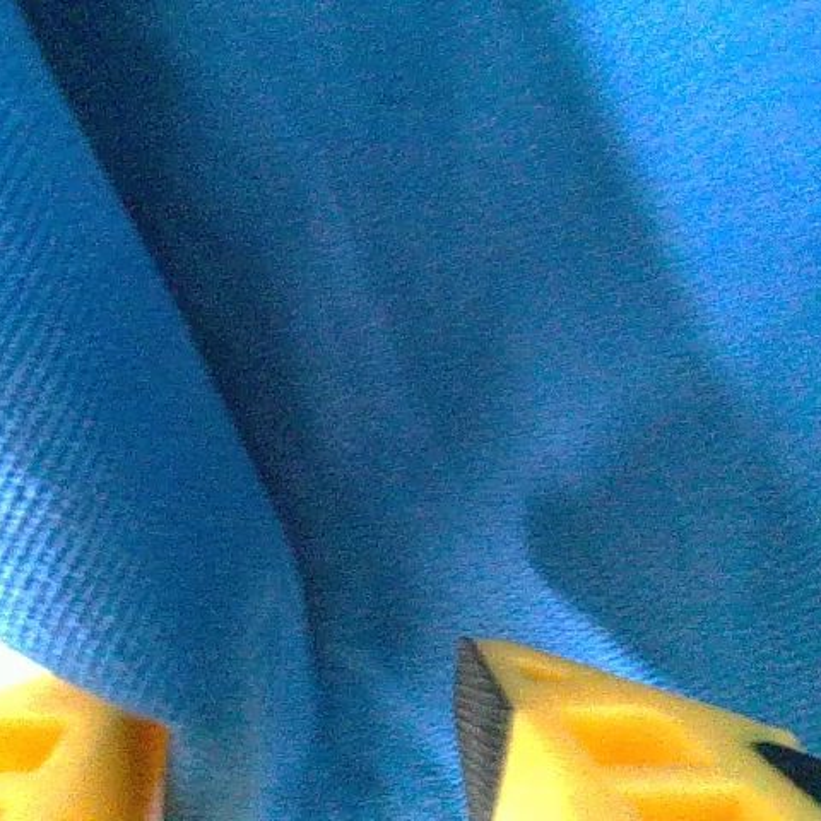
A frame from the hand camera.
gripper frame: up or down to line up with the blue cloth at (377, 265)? up
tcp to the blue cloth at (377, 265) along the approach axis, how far ~3.3 cm
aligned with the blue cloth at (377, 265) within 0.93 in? no
